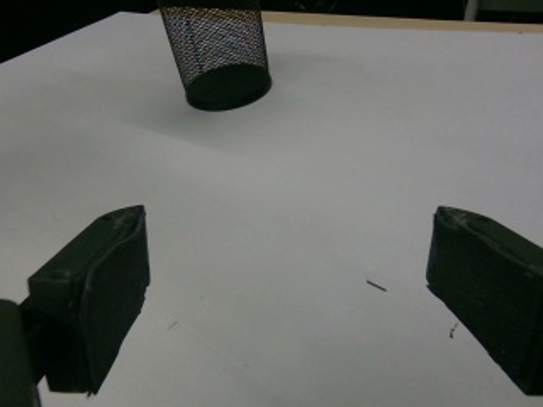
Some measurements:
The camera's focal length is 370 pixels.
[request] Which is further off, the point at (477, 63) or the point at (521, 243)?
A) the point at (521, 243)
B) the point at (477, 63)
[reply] B) the point at (477, 63)
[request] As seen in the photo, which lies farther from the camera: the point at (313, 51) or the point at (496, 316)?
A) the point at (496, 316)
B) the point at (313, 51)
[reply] B) the point at (313, 51)
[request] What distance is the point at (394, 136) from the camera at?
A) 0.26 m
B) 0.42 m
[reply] A) 0.26 m
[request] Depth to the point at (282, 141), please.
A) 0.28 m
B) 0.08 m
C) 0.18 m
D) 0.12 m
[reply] A) 0.28 m
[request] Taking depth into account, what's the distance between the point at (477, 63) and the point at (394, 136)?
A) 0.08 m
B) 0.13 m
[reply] B) 0.13 m
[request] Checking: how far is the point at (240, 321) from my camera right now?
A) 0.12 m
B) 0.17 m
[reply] B) 0.17 m
